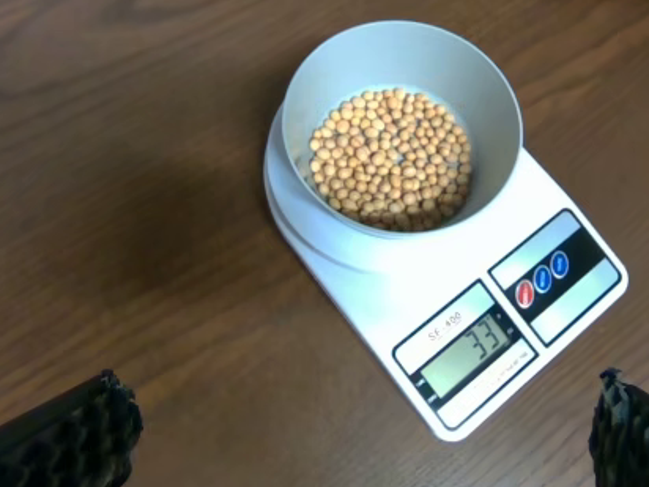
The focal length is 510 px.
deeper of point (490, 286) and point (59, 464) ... point (490, 286)
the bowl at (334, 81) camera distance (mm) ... 282
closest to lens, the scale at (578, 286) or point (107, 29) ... scale at (578, 286)
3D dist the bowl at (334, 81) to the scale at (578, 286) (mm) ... 185
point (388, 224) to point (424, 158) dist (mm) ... 45
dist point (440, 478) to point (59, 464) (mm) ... 241
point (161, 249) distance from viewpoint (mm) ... 319
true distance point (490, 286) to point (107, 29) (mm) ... 312
